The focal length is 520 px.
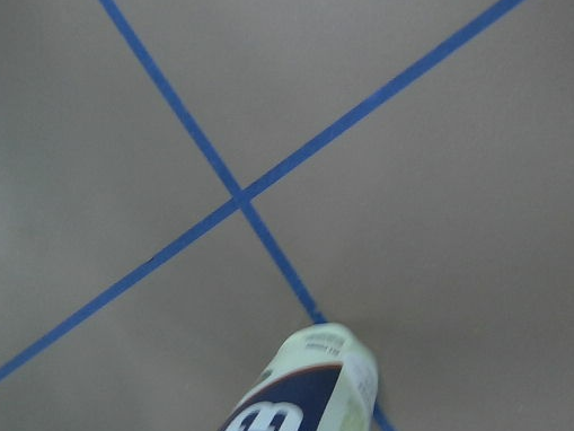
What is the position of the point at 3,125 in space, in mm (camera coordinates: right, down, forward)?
(-250, -79, 448)

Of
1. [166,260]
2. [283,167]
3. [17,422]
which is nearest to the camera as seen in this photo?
[283,167]

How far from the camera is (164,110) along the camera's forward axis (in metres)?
0.41

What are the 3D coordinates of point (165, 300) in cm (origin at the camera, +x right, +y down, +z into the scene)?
(-10.1, 7.1, 42.7)

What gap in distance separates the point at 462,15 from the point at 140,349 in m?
0.36

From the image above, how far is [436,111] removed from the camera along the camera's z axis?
370 mm

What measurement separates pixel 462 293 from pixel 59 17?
1.278 feet

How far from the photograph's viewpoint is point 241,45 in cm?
39.7

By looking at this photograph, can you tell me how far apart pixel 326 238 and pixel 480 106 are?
141mm

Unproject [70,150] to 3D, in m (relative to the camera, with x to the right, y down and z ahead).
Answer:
(-0.185, -0.055, 0.436)

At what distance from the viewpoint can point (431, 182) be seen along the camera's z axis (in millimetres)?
375

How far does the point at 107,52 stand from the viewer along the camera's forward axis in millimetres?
421

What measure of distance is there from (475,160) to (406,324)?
12.7 centimetres

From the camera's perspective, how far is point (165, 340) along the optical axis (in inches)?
16.90

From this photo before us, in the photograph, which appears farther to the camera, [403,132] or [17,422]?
[17,422]

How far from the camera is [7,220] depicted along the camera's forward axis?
455 millimetres

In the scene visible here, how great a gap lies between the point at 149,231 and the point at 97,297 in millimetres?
77

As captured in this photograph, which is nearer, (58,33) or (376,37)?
(376,37)

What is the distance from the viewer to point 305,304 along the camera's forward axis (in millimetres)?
401

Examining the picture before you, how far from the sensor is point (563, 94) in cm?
35.3

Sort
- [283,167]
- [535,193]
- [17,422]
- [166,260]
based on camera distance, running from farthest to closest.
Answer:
1. [17,422]
2. [166,260]
3. [283,167]
4. [535,193]

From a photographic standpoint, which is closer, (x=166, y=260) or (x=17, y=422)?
(x=166, y=260)

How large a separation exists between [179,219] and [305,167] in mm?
111
